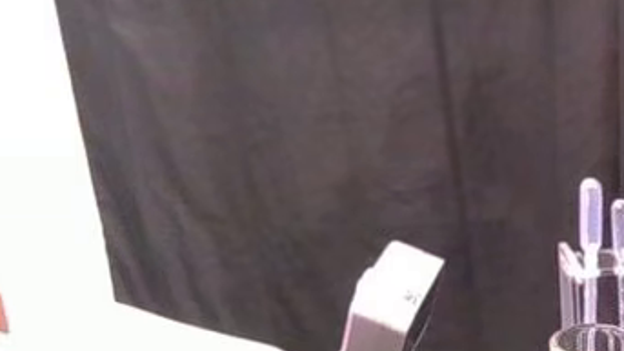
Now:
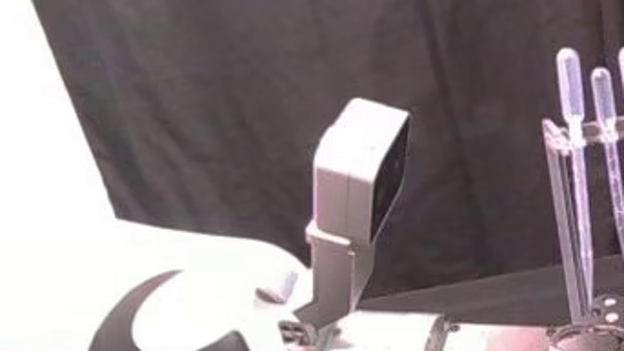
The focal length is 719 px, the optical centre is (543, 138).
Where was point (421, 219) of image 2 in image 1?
hidden
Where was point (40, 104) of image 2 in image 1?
[57, 147]
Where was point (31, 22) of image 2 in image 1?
[62, 68]
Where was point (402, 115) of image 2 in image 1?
[437, 264]
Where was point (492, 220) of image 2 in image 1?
[488, 312]
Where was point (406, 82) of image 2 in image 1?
[419, 165]
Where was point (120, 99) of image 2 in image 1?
[136, 151]
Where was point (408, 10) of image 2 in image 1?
[430, 95]
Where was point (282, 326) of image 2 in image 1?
out of view
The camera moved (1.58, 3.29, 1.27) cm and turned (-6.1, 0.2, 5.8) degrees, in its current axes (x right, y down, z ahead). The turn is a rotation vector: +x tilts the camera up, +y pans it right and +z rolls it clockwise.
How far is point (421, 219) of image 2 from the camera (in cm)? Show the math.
Match in image 1: hidden, so can't triangulate
Depth by eye ≈ 127.0 cm
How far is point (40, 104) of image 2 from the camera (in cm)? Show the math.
Match in image 1: (57, 147)
Lens distortion: too large to triangulate
Depth by eye ≈ 134.4 cm
